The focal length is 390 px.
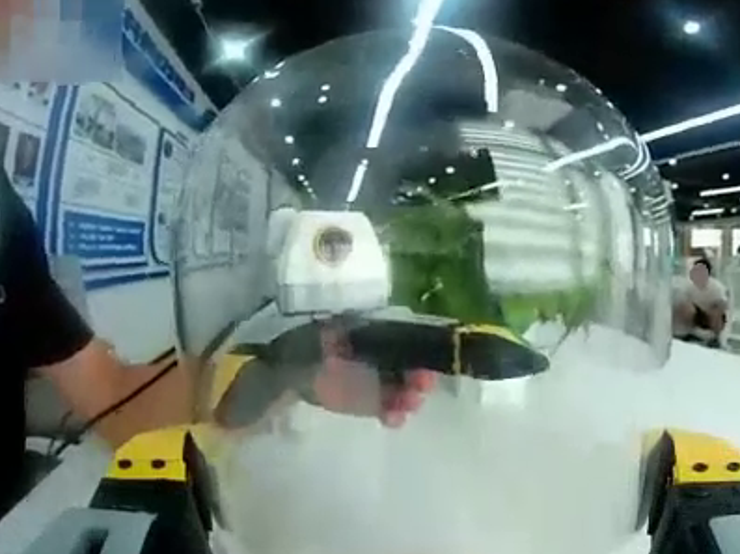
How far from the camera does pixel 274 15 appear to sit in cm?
268.7

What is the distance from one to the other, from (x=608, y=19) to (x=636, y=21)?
227mm

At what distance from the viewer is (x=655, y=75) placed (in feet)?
8.193

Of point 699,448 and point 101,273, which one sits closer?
point 699,448

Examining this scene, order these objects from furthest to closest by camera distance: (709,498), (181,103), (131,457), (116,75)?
(181,103)
(116,75)
(131,457)
(709,498)

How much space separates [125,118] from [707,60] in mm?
4510

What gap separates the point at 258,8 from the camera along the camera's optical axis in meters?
2.577

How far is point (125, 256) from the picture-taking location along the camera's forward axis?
2.373 m

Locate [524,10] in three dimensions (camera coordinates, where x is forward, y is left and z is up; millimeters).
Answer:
(2263, -1084, 1973)

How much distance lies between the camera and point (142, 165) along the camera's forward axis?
2.514 m

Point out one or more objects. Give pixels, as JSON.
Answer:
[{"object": "dome", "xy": [431, 250]}]

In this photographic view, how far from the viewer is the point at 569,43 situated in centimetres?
251.4

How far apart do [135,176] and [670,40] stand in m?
4.203

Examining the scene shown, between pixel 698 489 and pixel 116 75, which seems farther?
pixel 116 75

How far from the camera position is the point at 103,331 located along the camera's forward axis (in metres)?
2.029

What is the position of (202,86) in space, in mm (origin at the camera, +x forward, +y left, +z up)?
(3456, 1795, 1875)

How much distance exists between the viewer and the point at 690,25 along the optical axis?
1688 millimetres

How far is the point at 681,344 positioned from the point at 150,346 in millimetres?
3211
